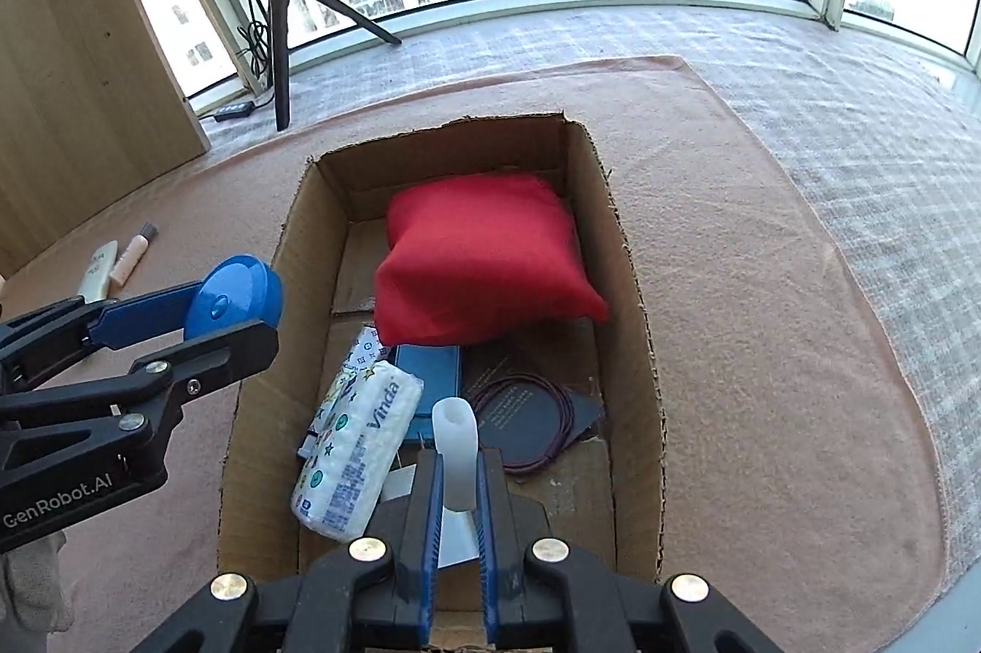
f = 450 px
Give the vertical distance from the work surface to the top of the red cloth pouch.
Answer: approximately 2.5 inches
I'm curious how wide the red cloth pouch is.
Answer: approximately 3.8 inches
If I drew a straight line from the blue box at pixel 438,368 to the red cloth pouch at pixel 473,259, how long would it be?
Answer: approximately 2.4 inches
